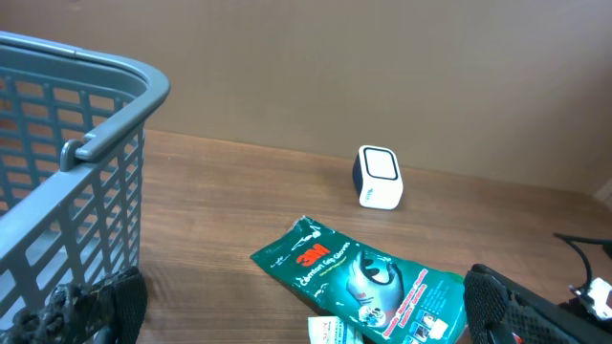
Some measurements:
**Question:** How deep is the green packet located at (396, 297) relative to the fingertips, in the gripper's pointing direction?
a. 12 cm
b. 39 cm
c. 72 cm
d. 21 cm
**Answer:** d

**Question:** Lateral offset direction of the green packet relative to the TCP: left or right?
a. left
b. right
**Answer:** b

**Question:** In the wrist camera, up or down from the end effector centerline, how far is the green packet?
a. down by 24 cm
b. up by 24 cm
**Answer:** a

